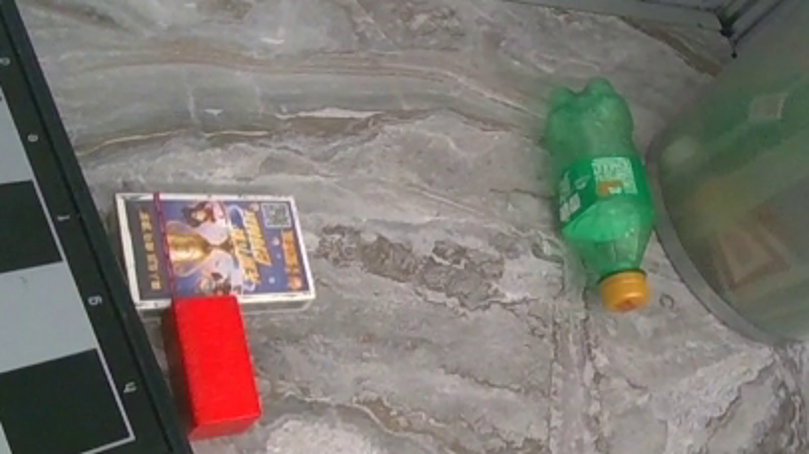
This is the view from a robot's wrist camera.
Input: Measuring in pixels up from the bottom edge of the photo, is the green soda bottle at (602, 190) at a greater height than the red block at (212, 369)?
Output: yes
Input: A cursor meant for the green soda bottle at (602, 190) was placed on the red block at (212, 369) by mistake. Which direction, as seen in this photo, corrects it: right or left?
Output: right
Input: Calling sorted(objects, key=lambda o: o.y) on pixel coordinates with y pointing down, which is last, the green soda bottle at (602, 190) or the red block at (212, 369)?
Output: the red block
